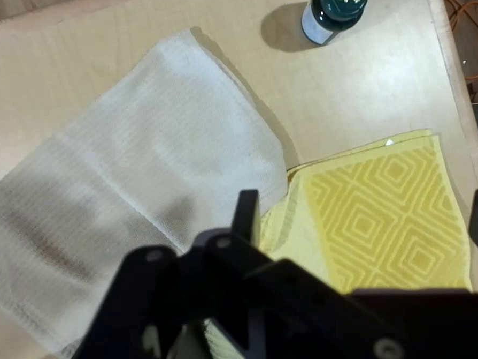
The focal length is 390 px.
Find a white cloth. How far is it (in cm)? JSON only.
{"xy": [131, 181], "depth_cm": 42.9}
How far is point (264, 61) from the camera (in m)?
0.439
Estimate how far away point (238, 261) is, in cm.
10.6
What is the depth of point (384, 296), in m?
0.097
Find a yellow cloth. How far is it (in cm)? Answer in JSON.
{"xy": [367, 224], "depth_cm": 47.2}
